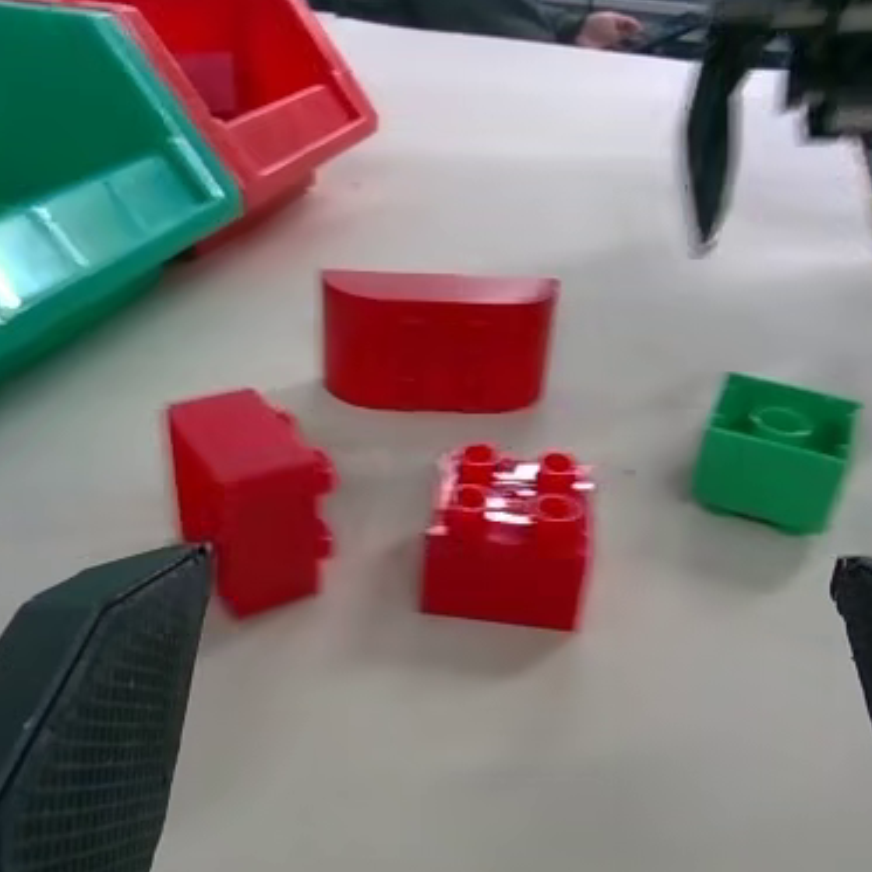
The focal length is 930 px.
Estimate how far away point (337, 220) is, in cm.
36.4
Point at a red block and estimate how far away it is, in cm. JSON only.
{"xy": [506, 557], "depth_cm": 17.2}
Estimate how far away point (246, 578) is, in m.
0.17
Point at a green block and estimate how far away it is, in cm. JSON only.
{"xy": [777, 445], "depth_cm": 20.1}
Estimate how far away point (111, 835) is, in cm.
7.3
